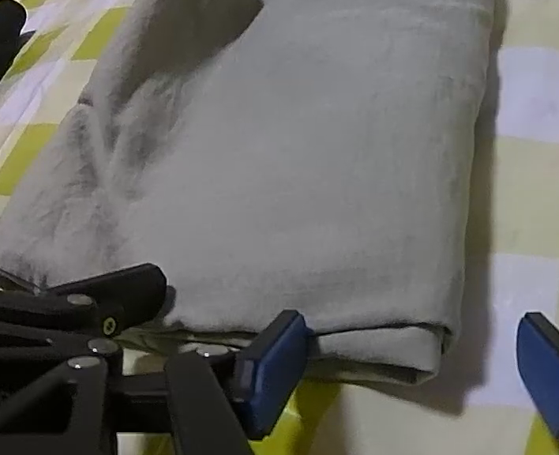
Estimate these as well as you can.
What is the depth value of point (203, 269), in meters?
0.193 meters
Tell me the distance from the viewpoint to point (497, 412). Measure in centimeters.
14.5 centimeters
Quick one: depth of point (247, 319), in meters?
0.173 meters
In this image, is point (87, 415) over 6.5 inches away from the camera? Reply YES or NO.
NO
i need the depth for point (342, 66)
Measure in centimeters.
22.5 centimeters
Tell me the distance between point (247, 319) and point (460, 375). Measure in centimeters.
6.3 centimeters
